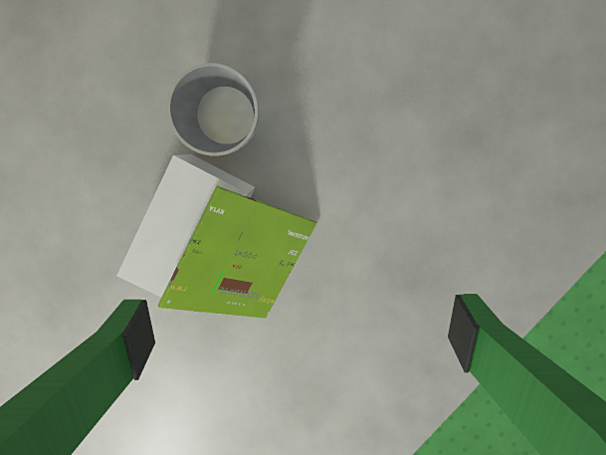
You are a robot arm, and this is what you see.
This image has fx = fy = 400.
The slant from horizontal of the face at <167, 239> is 0°.
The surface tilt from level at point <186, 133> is 85°.
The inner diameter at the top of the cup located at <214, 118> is 53 millimetres.
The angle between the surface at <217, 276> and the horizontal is 39°.
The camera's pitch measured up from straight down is 11°.
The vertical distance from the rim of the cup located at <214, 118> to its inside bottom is 42 millimetres.
